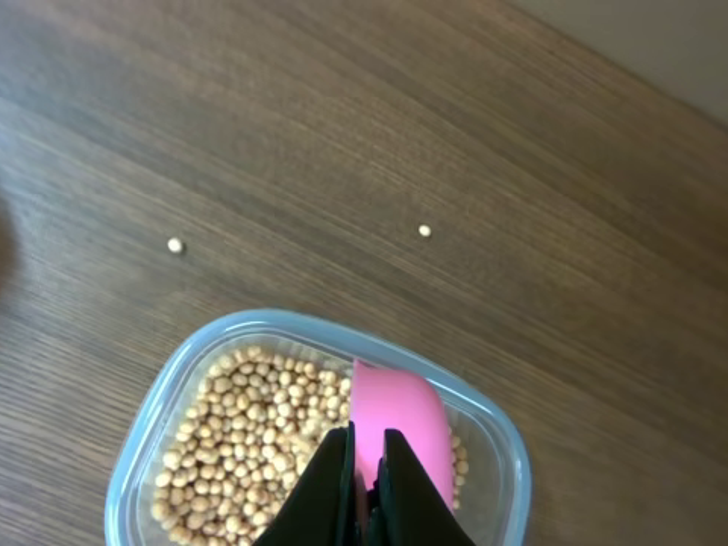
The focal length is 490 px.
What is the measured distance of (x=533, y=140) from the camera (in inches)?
13.45

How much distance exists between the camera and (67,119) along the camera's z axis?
0.267 metres

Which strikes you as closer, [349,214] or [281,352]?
[281,352]

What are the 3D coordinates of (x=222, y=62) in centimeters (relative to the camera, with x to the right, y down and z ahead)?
(-8.6, -12.7, 29.7)

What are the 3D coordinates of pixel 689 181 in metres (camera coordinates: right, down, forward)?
(0.248, -0.070, 0.370)

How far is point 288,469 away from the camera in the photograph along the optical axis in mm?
227

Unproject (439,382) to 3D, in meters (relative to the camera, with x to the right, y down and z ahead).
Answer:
(0.032, 0.047, 0.209)

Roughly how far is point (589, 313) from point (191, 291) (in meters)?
0.247

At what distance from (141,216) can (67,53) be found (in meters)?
0.105

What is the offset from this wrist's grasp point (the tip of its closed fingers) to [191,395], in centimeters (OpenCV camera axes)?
(-6.9, 1.4, 10.2)

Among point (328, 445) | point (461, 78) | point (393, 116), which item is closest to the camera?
point (328, 445)

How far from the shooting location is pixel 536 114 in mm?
347

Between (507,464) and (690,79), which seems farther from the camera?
(690,79)

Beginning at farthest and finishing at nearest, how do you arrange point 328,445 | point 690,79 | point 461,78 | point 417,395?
point 690,79, point 461,78, point 417,395, point 328,445

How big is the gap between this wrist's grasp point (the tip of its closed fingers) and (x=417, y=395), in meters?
0.018

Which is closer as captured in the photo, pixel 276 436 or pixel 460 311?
pixel 276 436

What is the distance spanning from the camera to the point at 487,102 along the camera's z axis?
0.339m

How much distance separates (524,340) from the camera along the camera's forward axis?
305 mm

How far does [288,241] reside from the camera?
28.2 cm

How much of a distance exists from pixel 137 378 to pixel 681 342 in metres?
0.344

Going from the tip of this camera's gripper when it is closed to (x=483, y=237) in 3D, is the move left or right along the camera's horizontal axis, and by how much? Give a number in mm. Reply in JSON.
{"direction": "right", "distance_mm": 76}

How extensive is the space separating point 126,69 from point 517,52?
10.38 inches

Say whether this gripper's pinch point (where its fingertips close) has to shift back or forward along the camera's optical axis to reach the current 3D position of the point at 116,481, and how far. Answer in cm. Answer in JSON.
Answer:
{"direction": "forward", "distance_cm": 7.8}

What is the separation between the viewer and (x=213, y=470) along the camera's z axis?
0.212 metres

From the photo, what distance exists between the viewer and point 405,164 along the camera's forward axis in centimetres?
31.2

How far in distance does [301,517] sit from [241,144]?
10.18 inches

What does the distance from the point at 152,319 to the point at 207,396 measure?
64 millimetres
